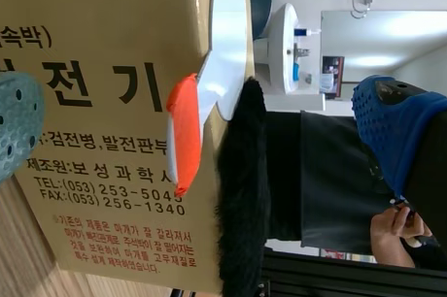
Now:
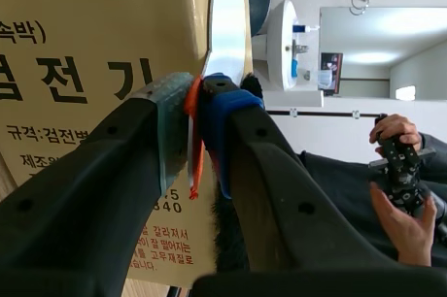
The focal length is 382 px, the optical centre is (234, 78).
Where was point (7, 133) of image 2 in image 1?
hidden
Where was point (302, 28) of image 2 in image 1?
[304, 32]
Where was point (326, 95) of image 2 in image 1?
[327, 99]
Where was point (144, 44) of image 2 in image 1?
[146, 48]
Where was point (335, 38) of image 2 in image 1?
[337, 41]
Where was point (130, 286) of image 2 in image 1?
[133, 289]
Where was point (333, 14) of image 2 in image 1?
[335, 17]
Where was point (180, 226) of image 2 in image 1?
[183, 229]
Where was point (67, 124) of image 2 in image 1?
[72, 128]
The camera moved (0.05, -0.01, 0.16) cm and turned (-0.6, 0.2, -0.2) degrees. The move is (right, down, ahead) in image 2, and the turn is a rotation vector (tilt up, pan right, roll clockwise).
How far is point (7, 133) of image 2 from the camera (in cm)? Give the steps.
Same point in image 1: hidden, so can't triangulate
Depth ≈ 16.2 cm
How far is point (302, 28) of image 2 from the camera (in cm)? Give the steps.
Same point in image 1: (304, 32)
Lens distortion: small
Corrected for the turn = (304, 32) rotated by (0.6, -0.2, 0.2) degrees = (303, 28)
Shift in x = 303 − 302 = 1 px, too small to triangulate
Depth ≈ 257.4 cm
